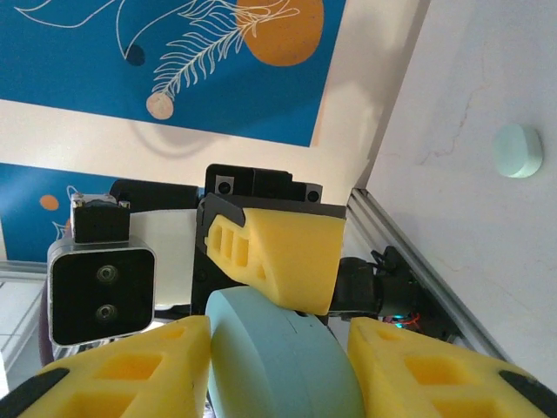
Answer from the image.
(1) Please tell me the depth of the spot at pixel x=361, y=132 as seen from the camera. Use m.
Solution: Approximately 0.731 meters.
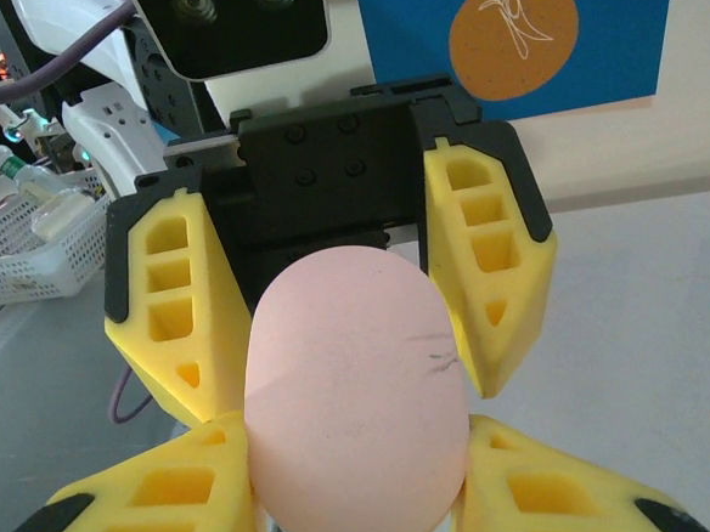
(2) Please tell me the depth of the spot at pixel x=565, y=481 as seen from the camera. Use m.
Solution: Approximately 0.067 meters.
